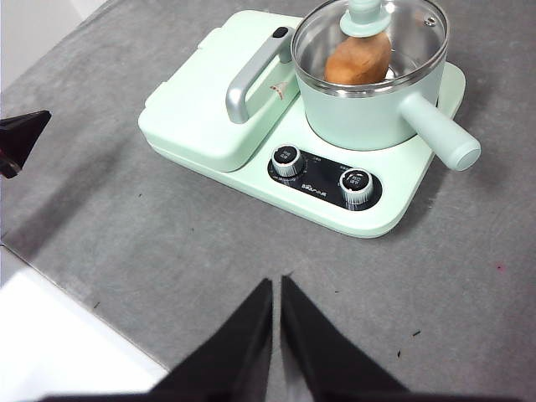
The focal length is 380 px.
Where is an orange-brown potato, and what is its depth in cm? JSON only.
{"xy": [360, 60], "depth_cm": 38.3}
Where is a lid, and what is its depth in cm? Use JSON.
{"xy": [417, 29], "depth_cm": 39.1}
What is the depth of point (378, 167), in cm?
40.5
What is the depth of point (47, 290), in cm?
48.2
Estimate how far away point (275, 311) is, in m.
0.40
